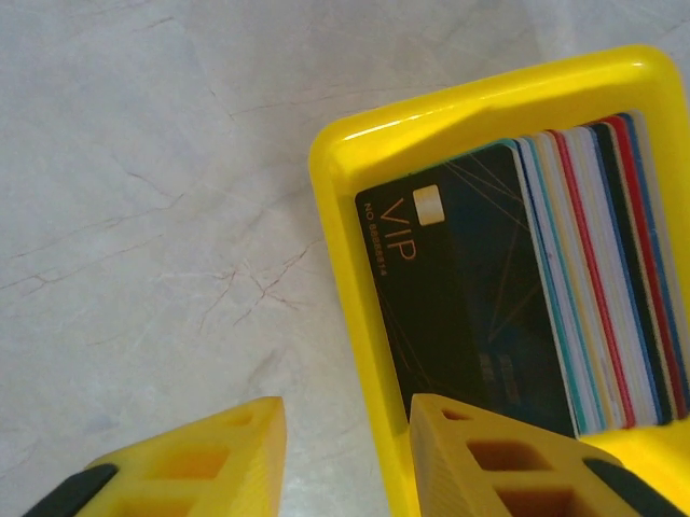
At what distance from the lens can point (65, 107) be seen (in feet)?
0.509

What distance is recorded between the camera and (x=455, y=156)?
0.120m

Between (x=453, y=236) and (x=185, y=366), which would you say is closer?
(x=453, y=236)

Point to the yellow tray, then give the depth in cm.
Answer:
(345, 173), 13.4 cm

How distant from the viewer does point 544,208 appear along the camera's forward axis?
0.110 m

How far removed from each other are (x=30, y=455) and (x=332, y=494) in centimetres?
11.8

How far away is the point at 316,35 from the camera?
5.81 inches

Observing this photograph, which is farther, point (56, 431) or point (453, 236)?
point (56, 431)

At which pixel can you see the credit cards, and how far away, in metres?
(474,292), 0.120 metres

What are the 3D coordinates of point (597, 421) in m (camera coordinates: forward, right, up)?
(0.113, 0.069, -0.043)

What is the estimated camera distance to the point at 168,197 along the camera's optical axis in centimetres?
15.4

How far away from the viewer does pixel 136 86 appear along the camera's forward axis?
0.501ft

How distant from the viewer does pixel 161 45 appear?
15.2cm

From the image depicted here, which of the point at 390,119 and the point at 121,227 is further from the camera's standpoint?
the point at 121,227

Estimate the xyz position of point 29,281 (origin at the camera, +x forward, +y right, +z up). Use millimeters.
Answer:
(159, -118, -8)

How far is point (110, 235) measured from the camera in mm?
156

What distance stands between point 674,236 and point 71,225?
19.4 cm

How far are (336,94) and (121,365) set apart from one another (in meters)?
0.128

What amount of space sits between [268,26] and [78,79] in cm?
7.3
